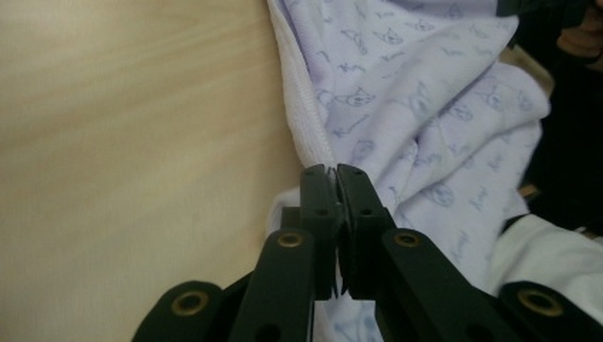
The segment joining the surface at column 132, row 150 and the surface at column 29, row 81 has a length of 0.057 m.
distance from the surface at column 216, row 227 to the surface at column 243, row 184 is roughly 0.027 m
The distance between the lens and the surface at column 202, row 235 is 0.143 m.
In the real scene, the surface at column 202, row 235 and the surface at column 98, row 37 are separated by 0.129 m, point to point.
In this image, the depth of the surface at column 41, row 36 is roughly 0.160 m.
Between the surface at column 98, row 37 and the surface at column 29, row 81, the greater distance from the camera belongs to the surface at column 98, row 37.
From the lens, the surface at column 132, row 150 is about 0.150 m away.
